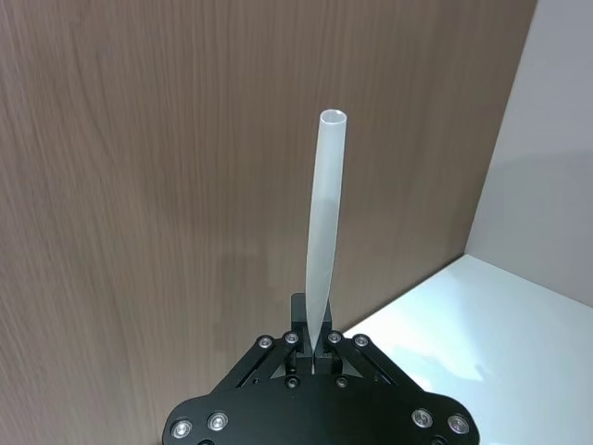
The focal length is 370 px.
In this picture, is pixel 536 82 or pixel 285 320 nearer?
pixel 285 320

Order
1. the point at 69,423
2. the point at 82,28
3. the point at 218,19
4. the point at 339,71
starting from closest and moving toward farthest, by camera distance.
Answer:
the point at 82,28
the point at 218,19
the point at 69,423
the point at 339,71

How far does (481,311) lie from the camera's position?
0.62m

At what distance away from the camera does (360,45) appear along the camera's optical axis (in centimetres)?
36.3

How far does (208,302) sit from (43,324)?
135mm

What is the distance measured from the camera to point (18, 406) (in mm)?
265

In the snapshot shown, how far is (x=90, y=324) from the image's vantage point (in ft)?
0.92

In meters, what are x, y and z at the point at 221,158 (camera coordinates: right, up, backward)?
(-0.062, 0.056, -0.305)

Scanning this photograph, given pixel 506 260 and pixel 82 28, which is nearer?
pixel 82 28

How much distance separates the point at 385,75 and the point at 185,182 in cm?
25.6

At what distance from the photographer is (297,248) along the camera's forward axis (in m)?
0.41

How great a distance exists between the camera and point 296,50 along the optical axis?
1.033 ft

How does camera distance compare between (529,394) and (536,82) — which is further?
(536,82)

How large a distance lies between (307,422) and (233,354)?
310mm

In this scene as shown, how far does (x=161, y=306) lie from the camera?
1.041 ft

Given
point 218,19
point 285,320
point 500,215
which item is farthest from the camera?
point 500,215

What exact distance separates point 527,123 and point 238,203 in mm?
572

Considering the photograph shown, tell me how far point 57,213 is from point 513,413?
0.52 meters

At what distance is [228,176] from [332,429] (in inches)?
9.48

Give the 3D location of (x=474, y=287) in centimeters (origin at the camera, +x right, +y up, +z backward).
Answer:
(33.9, -12.0, -68.5)

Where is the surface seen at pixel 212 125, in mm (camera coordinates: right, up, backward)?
(-66, 78, -289)

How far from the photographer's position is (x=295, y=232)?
0.40 metres

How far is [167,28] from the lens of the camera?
0.24 m
